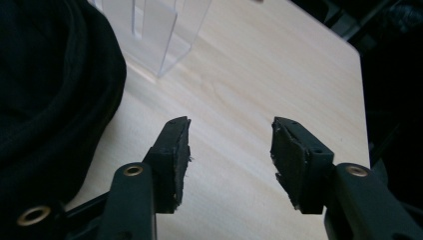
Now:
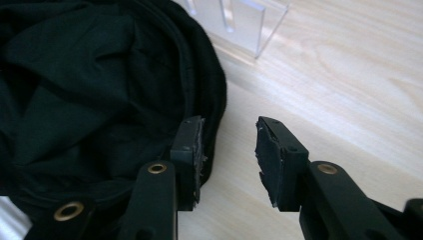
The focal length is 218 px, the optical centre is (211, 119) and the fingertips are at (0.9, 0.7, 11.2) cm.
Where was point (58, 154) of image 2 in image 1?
out of view
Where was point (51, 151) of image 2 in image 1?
out of view
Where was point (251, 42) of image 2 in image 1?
[156, 61]
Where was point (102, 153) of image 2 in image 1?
out of view
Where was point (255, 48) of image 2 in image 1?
[159, 68]
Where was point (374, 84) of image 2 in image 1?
[256, 120]
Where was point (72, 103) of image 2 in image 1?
out of view
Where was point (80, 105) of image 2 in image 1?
out of view
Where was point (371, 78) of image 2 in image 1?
[254, 115]
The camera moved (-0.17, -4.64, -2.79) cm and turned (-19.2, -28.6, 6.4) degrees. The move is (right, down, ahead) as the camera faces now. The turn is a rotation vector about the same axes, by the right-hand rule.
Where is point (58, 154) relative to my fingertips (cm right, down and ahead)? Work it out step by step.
In image 1: out of view, so can't triangulate
Depth by eye ≈ 16.0 cm
Right of the camera ≈ -11.4 cm
Down from the camera ≈ 2.6 cm
From the fingertips = (right, down, depth) − fingertips = (-11.4, 2.6, 16.0) − (0.9, 0.7, 11.2) = (-12.3, 1.9, 4.8) cm
If I closed now, would that point be between the fingertips? no
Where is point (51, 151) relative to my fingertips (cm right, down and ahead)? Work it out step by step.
In image 1: out of view, so can't triangulate
Depth by eye ≈ 15.5 cm
Right of the camera = (x − centre x) × depth ÷ focal length = (51 − 211) × 15.5 ÷ 218 = -11.4 cm
Down from the camera = (y − centre y) × depth ÷ focal length = (151 − 119) × 15.5 ÷ 218 = 2.3 cm
From the fingertips = (right, down, depth) − fingertips = (-11.4, 2.3, 15.5) − (0.9, 0.7, 11.2) = (-12.3, 1.6, 4.3) cm
If I closed now, would that point be between the fingertips? no
